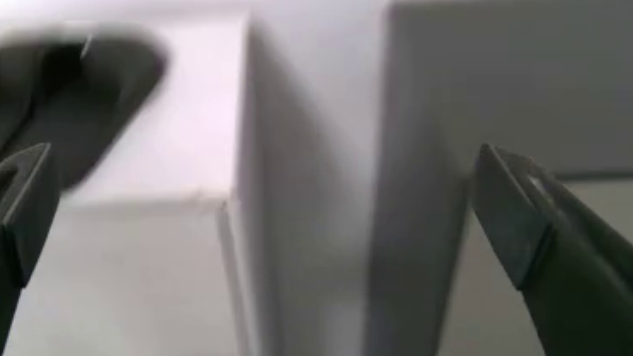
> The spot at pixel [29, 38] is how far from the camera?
Roughly 510 mm from the viewpoint.
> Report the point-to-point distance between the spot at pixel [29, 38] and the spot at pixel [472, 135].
My estimate is 413 mm.
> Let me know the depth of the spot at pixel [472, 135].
I'd say 422 mm.
